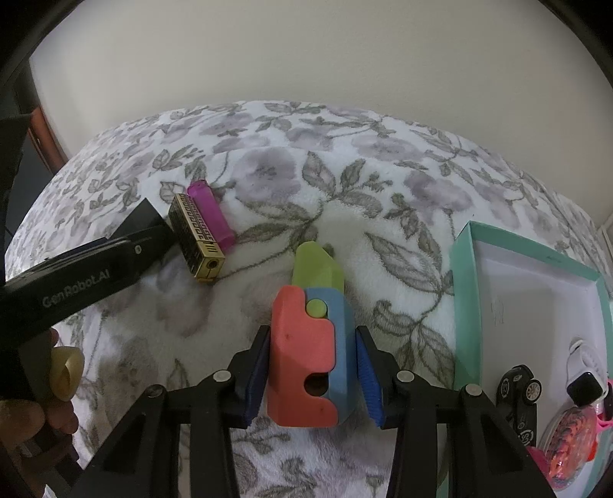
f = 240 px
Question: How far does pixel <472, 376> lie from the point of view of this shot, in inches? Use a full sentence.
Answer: The depth of pixel <472, 376> is 3.4 inches.

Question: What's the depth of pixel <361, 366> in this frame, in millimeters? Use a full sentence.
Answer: The z-distance from the camera to pixel <361, 366> is 100 millimeters.

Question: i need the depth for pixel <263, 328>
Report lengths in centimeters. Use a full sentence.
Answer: Pixel <263, 328> sits 11.2 centimeters from the camera.

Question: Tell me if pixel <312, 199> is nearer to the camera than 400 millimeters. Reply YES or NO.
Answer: YES

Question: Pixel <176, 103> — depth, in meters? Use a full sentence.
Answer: The z-distance from the camera to pixel <176, 103> is 0.339 meters.

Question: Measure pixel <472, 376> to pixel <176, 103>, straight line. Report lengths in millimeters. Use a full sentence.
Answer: The direct distance between pixel <472, 376> and pixel <176, 103> works out to 593 millimeters.

